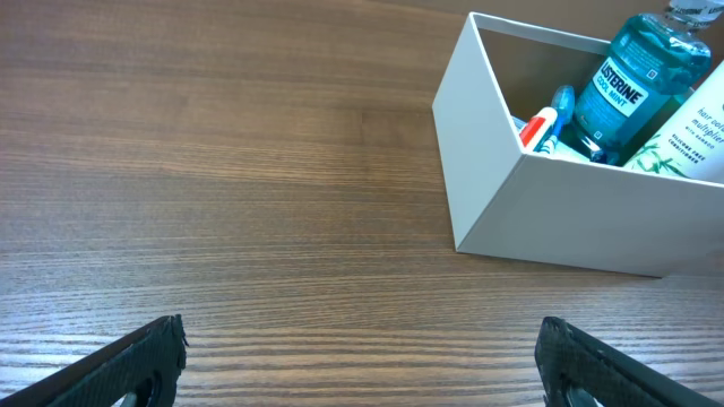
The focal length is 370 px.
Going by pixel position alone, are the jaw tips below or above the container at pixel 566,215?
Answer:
The jaw tips appear below the container at pixel 566,215 in the photo.
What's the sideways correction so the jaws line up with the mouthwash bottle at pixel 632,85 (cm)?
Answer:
22.2 centimeters to the right, approximately.
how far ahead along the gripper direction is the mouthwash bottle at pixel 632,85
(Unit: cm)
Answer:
Still 24.1 centimeters.
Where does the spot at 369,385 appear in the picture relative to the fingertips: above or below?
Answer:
The spot at 369,385 appears below the fingertips in the picture.
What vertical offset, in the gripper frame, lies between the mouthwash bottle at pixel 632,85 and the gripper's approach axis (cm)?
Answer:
Move 2.9 centimeters up.
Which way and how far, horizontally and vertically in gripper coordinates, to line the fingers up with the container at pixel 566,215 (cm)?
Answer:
You'd move 13.3 centimeters to the right and 3.9 centimeters down.
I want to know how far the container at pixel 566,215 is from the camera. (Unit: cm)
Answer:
That's 23.8 centimeters.
